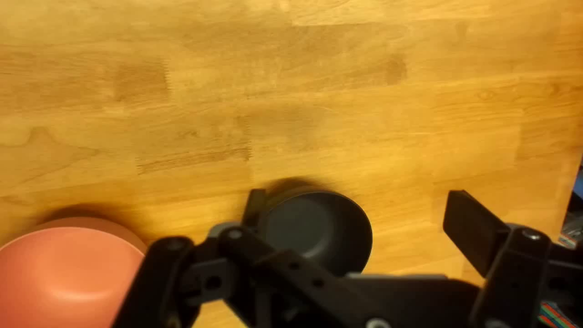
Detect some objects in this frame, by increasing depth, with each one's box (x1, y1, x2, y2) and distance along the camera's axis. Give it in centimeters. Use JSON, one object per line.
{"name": "pink bowl", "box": [0, 217, 146, 328], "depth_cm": 40.9}
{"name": "black bowl", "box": [243, 186, 372, 277], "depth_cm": 47.6}

